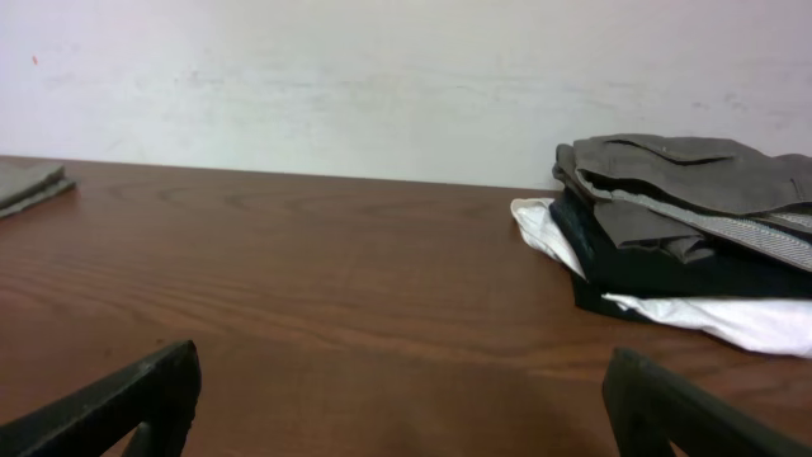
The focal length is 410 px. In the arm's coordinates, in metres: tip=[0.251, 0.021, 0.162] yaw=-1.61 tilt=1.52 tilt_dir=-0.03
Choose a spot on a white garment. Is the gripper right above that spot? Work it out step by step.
White garment: pixel (765, 324)
Going straight down, the gripper lands: below the image
Offset right in the image ≈ 0.281 m
Offset up in the image ≈ 0.187 m
Image right, in the arm's axes = (cos(yaw), sin(yaw)) = (cos(-1.61), sin(-1.61)) = (-0.039, -0.999)
Image up, in the arm's axes = (-sin(yaw), cos(yaw)) = (0.999, -0.039)
Move = offset right × image right + offset up × image up = 0.281 × (-0.039, -0.999) + 0.187 × (0.999, -0.039) = (0.176, -0.288) m
Goal = tip + move = (0.251, 0.021) + (0.176, -0.288) = (0.427, -0.267) m
Length of the move = √(0.176² + (-0.288)²) = 0.338 m
Lined up (within 0.02 m)? 0.338 ≥ 0.02, so no
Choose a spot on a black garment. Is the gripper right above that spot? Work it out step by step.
Black garment: pixel (641, 272)
Going straight down, the gripper lands: below the image
Offset right in the image ≈ 0.192 m
Offset up in the image ≈ 0.219 m
Image right, in the arm's axes = (cos(yaw), sin(yaw)) = (cos(-1.61), sin(-1.61)) = (-0.039, -0.999)
Image up, in the arm's axes = (-sin(yaw), cos(yaw)) = (0.999, -0.039)
Move = offset right × image right + offset up × image up = 0.192 × (-0.039, -0.999) + 0.219 × (0.999, -0.039) = (0.211, -0.200) m
Goal = tip + move = (0.251, 0.021) + (0.211, -0.200) = (0.462, -0.179) m
Length of the move = √(0.211² + (-0.200)²) = 0.291 m
Lined up (within 0.02 m)? 0.291 ≥ 0.02, so no
